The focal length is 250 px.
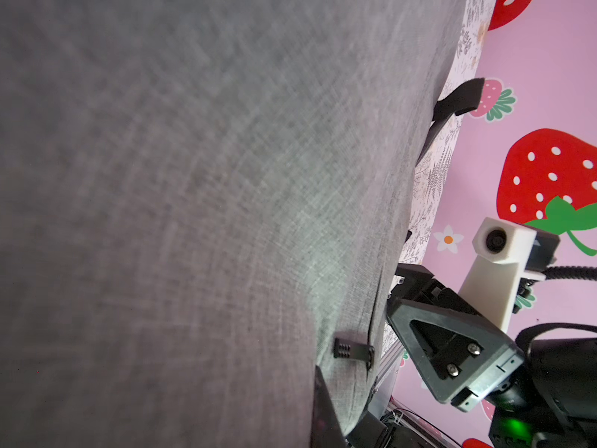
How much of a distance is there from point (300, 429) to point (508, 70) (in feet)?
2.209

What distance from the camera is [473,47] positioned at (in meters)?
0.419

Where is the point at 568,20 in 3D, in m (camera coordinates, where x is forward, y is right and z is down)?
(0.429, 0.461, -0.325)

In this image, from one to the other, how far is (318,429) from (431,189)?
0.494 m

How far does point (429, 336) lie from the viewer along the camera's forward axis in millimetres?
182

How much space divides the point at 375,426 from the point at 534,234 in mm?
445

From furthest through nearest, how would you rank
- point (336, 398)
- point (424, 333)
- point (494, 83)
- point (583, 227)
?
1. point (494, 83)
2. point (583, 227)
3. point (424, 333)
4. point (336, 398)

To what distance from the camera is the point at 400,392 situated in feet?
2.370

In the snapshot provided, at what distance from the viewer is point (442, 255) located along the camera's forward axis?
60.2 cm

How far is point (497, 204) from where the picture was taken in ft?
1.707

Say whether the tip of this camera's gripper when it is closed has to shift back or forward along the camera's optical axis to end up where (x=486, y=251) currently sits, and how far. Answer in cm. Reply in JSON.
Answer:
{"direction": "forward", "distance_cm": 8.2}

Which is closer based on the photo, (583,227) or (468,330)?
(468,330)

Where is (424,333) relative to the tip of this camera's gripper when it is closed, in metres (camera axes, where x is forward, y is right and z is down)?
(0.092, 0.094, 0.025)

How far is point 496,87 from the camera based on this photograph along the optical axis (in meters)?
0.501

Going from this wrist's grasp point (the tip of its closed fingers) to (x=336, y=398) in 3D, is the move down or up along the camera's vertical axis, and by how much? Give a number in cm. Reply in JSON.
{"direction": "down", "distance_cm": 2.9}

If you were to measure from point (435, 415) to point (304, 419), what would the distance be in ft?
2.725

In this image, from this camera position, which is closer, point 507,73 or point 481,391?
point 481,391

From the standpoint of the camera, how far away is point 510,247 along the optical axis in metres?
0.167

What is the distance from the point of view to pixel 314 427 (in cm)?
6.3

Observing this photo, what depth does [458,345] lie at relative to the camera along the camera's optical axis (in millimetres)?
168

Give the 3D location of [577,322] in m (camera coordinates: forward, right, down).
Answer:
(0.454, 0.524, 0.172)

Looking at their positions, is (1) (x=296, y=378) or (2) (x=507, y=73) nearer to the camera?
(1) (x=296, y=378)

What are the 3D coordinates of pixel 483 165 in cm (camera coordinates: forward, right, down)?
(52.8, 39.3, -11.6)

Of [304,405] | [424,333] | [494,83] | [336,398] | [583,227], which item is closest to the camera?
[304,405]

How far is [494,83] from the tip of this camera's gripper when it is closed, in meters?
0.648

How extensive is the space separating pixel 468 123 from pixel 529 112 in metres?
0.098

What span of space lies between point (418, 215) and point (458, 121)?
0.195 m
